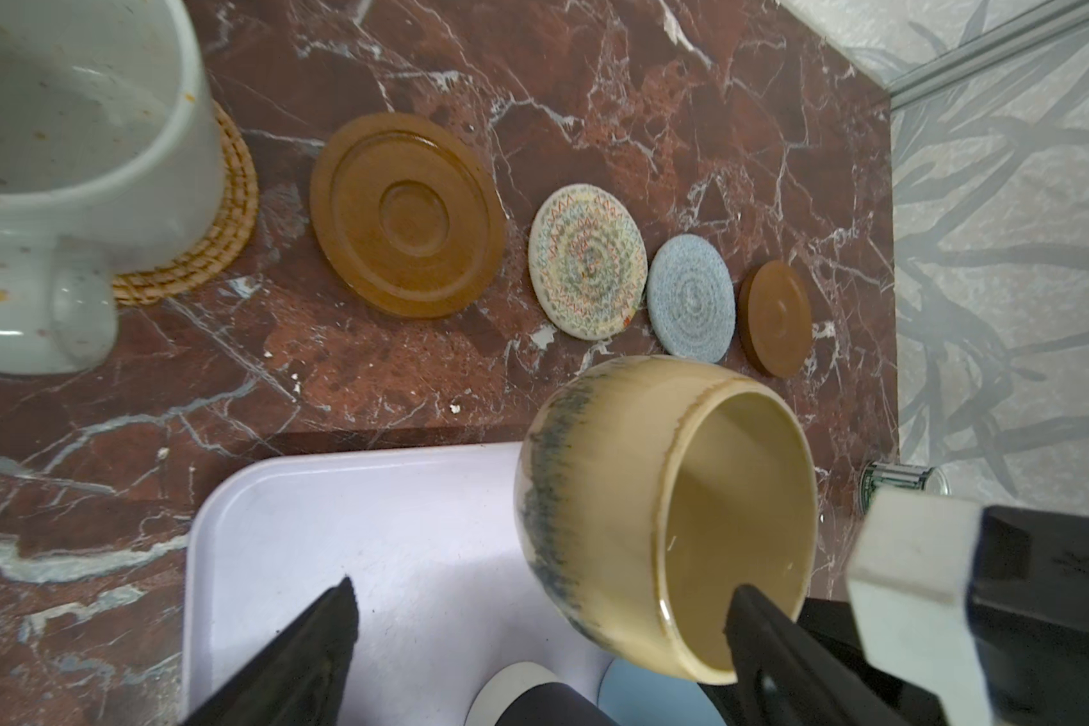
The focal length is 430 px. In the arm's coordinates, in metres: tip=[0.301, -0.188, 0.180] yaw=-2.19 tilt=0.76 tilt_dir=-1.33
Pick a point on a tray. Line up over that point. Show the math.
Tray: pixel (360, 515)
Where the gripper would land: (379, 485)
Gap right in the picture ≈ -0.010 m
Gap up in the picture ≈ -0.014 m
Picture right, in the arm's axes = (cos(yaw), sin(yaw)) = (cos(-2.19), sin(-2.19)) = (-0.580, -0.814)
Picture up, in the arm's axes = (-sin(yaw), cos(yaw)) = (0.814, -0.580)
Move = gap right × picture right + gap up × picture up = -0.010 × (-0.580, -0.814) + (-0.014) × (0.814, -0.580) = (-0.006, 0.016) m
Goal = tip + move = (0.301, -0.188) + (-0.006, 0.016) = (0.295, -0.172) m
Length of the move = √((-0.006)² + 0.016²) = 0.017 m
Lined up before the move (within 0.02 m)? 0.017 < 0.02, so yes
